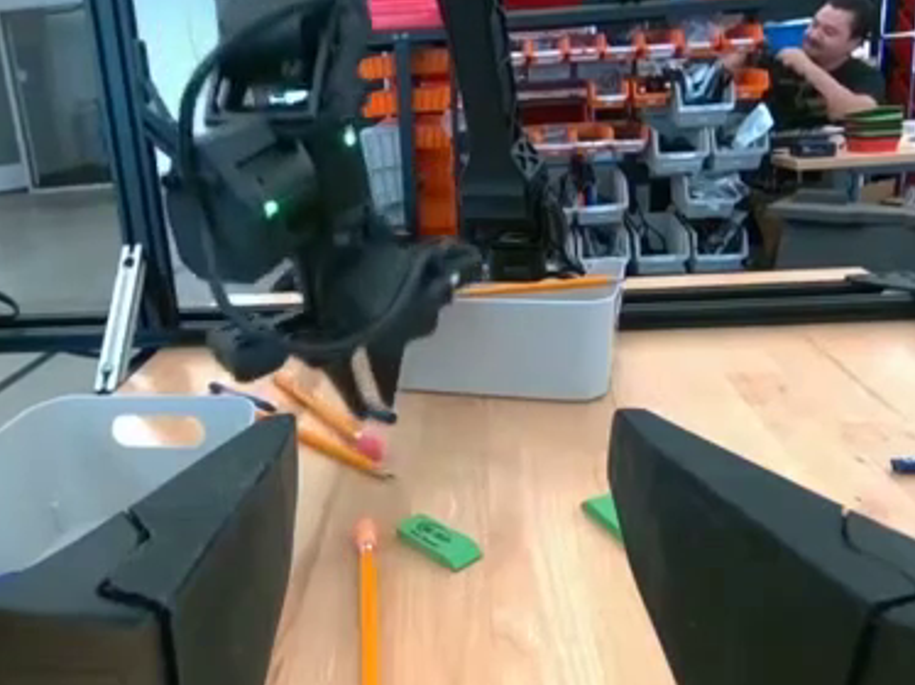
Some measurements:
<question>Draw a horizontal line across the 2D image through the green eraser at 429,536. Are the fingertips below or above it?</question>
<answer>above</answer>
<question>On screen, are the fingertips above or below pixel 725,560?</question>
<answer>above</answer>
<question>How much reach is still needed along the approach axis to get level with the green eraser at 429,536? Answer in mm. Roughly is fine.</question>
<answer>262 millimeters</answer>
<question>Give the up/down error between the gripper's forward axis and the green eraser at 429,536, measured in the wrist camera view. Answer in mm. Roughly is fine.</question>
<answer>down 213 millimeters</answer>
